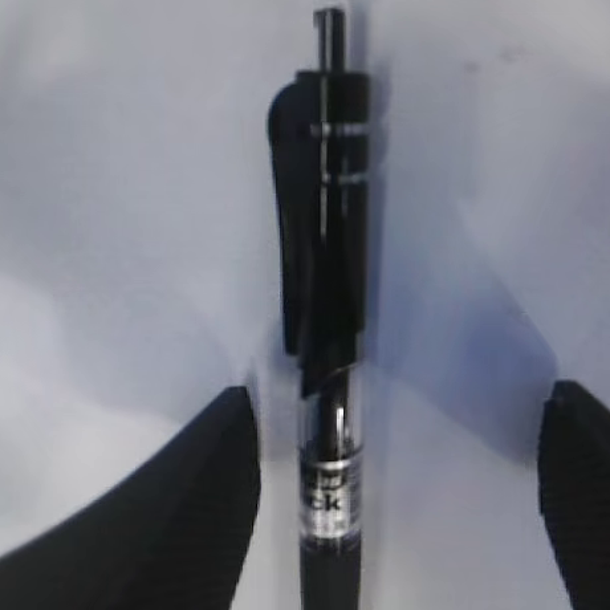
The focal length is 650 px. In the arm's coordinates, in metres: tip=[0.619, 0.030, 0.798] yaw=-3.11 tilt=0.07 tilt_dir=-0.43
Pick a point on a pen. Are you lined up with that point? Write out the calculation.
Pen: pixel (329, 332)
Going straight down, the gripper lands at: (394, 399)
Error right in the picture ≈ -0.010 m
Error up in the picture ≈ 0.018 m
Picture right, in the arm's axes = (cos(yaw), sin(yaw)) = (cos(-3.11), sin(-3.11)) = (-1.000, -0.032)
Picture up, in the arm's axes = (-sin(yaw), cos(yaw)) = (0.032, -1.000)
Move = error right × picture right + error up × picture up = -0.010 × (-1.000, -0.032) + 0.018 × (0.032, -1.000) = (0.011, -0.018) m
Target = tip + move = (0.619, 0.030) + (0.011, -0.018) = (0.630, 0.012) m
Length of the move = √(0.011² + (-0.018)²) = 0.021 m
Lined up (within 0.02 m)? 0.021 ≥ 0.02, so no
